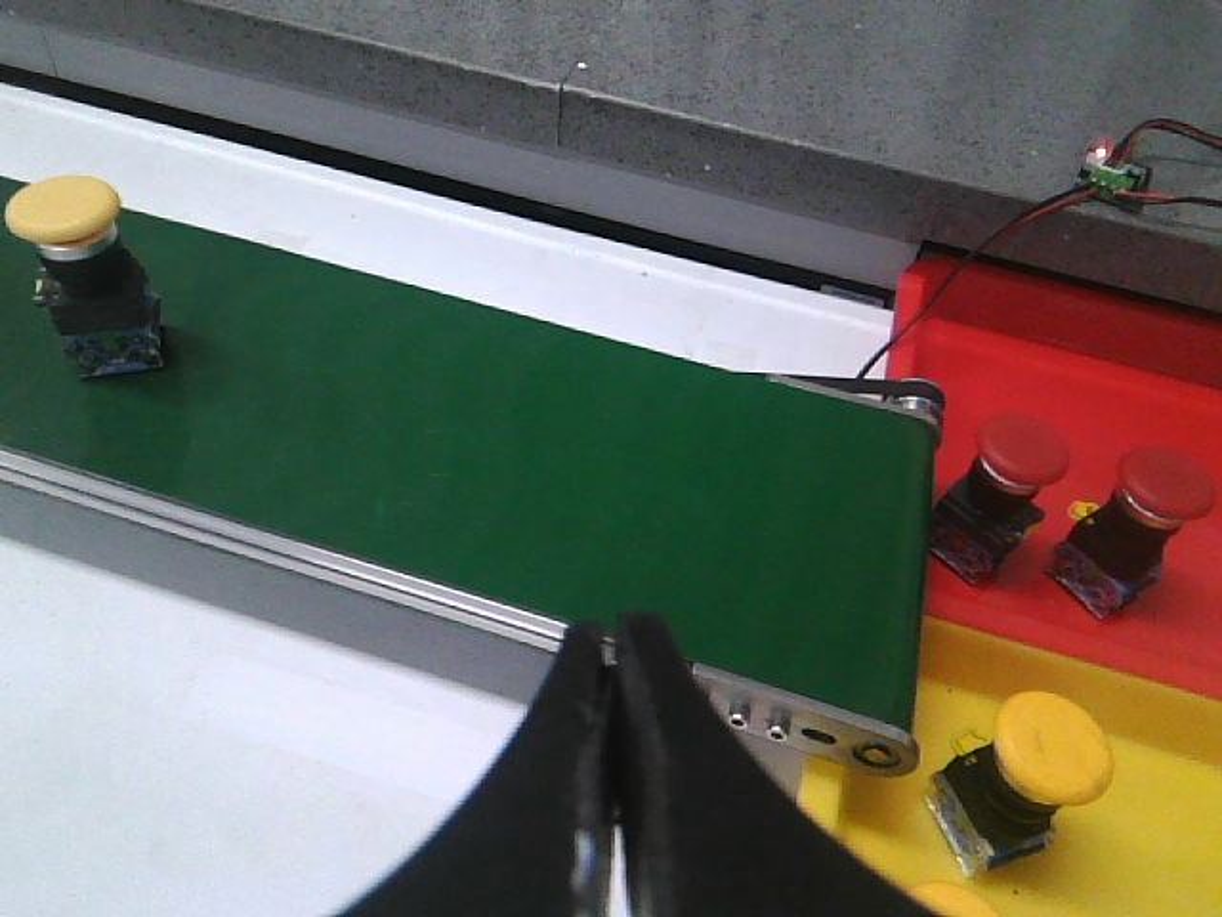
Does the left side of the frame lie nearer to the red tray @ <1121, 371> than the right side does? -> no
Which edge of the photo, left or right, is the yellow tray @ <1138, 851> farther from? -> left
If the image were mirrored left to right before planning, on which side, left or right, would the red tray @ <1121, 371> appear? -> left
